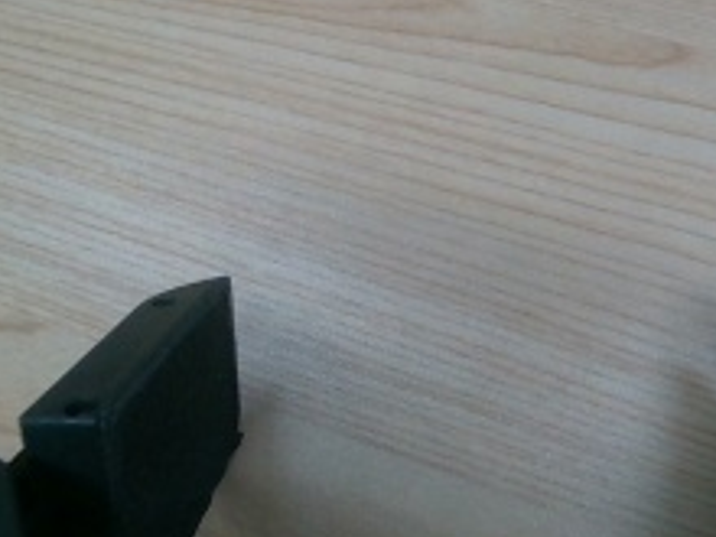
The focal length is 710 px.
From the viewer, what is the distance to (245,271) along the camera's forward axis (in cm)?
11.8

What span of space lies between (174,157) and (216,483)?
2.45 inches

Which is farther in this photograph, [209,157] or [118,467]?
[209,157]

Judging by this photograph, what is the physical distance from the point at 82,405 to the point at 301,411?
4.4cm

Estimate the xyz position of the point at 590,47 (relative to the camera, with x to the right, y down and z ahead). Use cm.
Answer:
(4.6, -4.4, 13.9)

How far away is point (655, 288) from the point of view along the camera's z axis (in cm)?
11.0

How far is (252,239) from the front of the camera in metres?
0.12

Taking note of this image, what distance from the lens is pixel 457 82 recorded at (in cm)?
13.6

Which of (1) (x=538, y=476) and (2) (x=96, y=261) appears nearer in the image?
(1) (x=538, y=476)

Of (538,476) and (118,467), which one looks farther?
(538,476)

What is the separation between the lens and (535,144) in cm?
12.7

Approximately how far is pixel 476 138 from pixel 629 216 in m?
0.03

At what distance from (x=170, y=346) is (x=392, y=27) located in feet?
0.31

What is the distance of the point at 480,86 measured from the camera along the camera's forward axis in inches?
5.32

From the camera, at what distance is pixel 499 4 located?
146mm

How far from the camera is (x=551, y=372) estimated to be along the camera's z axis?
0.342 feet

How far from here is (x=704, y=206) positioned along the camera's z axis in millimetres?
117

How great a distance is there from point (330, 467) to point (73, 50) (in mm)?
101

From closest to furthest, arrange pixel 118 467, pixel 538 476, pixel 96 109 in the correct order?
pixel 118 467
pixel 538 476
pixel 96 109

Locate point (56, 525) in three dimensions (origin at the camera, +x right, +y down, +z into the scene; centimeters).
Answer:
(-2.7, 2.3, 6.5)

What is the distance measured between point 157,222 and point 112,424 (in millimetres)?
66

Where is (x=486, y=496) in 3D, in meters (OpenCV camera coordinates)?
(0.018, 0.032, 0.096)

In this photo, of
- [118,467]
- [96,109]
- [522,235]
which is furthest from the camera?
[96,109]
